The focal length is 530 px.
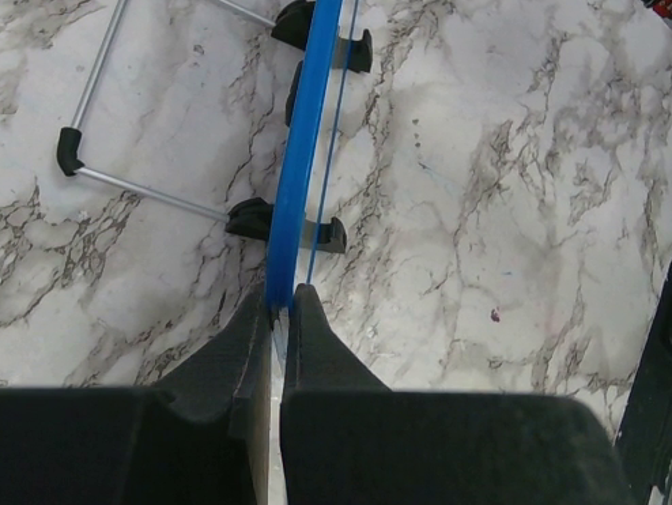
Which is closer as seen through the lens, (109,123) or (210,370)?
(210,370)

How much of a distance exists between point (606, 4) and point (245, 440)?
637mm

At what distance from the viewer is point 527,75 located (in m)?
0.473

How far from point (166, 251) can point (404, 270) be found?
159 mm

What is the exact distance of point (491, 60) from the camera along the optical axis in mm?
457

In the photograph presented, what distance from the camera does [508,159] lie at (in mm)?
437

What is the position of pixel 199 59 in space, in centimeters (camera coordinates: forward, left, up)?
(33.2, 8.8, 12.4)

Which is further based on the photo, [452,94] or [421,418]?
[452,94]

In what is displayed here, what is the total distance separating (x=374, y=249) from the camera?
0.359 m

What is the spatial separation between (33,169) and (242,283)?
129 millimetres

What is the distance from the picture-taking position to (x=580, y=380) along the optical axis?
1.365 feet

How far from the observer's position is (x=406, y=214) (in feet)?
1.239

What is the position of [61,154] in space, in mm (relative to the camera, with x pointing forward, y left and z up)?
(277, 148, 53)

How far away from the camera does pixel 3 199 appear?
263 mm

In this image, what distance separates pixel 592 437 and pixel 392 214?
1.118 feet

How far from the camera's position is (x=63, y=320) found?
0.264 meters

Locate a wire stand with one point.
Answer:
(97,74)

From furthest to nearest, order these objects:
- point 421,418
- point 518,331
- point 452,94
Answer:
1. point 452,94
2. point 518,331
3. point 421,418
